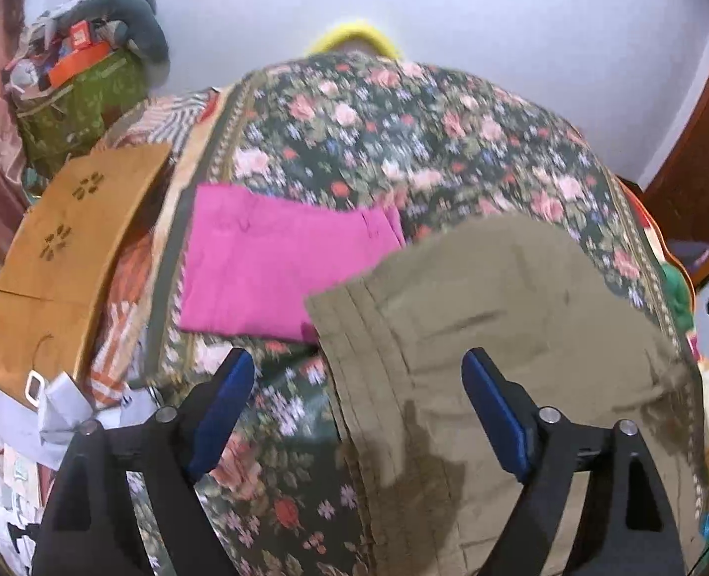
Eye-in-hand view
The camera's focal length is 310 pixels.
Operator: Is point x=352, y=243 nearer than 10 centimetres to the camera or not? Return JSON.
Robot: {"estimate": false}
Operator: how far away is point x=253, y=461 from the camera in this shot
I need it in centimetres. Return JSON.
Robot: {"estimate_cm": 19.1}
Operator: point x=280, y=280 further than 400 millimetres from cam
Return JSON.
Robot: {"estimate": false}
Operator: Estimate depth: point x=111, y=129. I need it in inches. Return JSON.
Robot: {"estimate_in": 21.6}
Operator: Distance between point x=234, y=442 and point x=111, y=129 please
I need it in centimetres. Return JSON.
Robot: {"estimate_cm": 85.3}
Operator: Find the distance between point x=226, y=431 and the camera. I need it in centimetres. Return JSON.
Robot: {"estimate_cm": 7.8}
